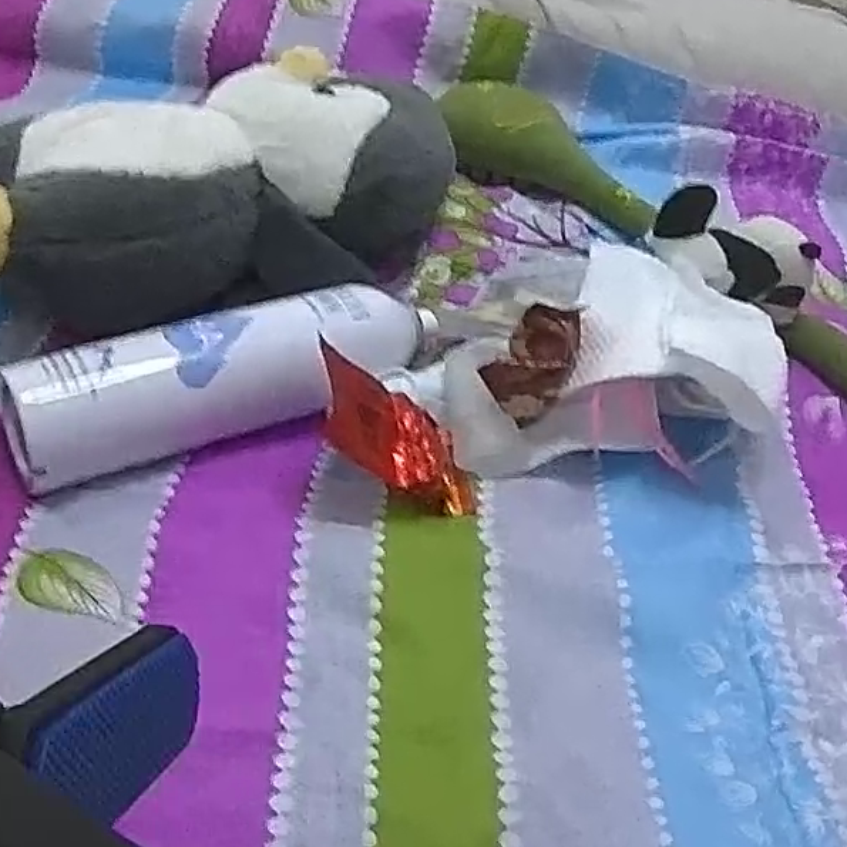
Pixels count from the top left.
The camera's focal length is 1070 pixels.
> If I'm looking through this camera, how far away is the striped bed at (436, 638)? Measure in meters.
Its depth is about 0.424 meters.
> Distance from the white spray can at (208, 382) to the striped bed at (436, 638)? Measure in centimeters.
I get 15.9 centimeters.
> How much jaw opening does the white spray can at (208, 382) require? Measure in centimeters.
Somewhere near 6.0 centimeters.
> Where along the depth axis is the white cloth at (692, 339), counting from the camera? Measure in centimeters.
Looks like 51.2 centimeters.
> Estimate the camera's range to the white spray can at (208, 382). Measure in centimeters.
Looks like 47.2 centimeters.
